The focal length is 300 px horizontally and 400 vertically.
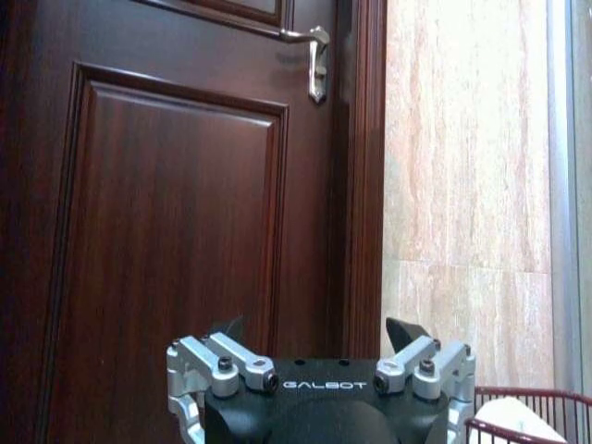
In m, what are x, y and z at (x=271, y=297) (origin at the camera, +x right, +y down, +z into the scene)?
(-0.070, 0.119, 0.673)

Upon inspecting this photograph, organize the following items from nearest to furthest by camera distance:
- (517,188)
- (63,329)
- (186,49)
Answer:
(63,329), (186,49), (517,188)

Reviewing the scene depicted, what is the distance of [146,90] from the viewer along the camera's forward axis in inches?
24.96

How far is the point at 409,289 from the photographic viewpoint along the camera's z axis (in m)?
0.64

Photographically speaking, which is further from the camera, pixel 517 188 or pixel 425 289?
pixel 517 188

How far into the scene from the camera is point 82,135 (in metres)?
0.60

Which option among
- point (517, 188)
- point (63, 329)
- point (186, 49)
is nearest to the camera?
point (63, 329)

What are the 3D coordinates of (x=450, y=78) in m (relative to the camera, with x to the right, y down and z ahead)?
(0.352, -0.266, 0.714)

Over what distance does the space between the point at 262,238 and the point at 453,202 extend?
17.36 inches

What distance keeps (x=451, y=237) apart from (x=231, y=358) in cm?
65.3

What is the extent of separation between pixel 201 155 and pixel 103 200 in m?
0.20

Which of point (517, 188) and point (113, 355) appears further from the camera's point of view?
point (517, 188)

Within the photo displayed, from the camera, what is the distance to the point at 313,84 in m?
0.72

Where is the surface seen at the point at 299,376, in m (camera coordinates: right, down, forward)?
(-0.001, 0.049, 0.131)

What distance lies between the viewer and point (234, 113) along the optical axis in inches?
26.78

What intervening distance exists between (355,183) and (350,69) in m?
0.20

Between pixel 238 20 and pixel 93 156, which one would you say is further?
pixel 238 20

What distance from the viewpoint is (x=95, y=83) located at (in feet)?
2.00

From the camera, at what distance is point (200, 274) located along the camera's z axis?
64.1 centimetres

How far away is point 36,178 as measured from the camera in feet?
1.88

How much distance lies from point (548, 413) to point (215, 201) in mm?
811

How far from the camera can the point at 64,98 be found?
1.946ft

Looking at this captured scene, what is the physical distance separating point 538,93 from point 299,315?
75.1 centimetres
